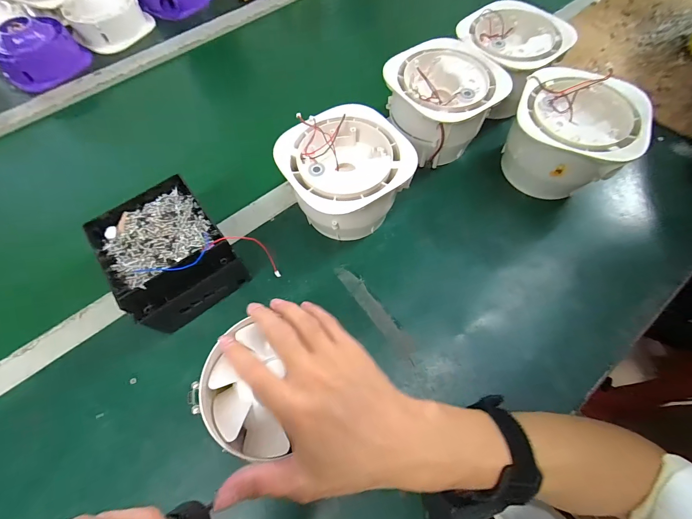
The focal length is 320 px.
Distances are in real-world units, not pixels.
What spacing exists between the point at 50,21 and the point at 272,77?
54.5 cm

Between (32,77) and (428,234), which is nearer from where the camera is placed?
(428,234)

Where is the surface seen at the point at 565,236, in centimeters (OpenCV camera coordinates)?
(38.3, -4.0, 56.2)

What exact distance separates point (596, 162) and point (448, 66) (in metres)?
0.219

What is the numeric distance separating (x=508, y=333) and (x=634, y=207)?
0.878 ft

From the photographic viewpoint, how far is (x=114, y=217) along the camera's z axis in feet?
1.226

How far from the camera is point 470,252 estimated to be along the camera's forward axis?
0.417m

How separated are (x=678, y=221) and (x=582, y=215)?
13.4 centimetres

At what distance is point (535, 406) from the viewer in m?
0.330

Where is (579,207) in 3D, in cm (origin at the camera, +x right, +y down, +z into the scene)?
(38.3, -8.6, 52.8)

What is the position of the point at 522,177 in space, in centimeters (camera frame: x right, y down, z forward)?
(23.4, -10.8, 42.7)

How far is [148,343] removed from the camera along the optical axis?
14.34 inches

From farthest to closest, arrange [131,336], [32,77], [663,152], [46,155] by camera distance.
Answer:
[46,155] > [32,77] > [663,152] > [131,336]

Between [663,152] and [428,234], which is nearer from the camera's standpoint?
[428,234]

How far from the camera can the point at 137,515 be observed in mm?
144

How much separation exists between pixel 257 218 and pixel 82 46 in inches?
20.91

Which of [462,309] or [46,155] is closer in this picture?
[462,309]

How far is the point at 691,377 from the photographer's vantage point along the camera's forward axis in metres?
0.687

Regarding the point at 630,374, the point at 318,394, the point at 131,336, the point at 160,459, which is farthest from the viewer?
the point at 630,374

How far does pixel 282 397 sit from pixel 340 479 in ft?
0.198

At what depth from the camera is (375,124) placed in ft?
1.268

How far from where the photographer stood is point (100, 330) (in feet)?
1.245

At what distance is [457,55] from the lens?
0.434 meters
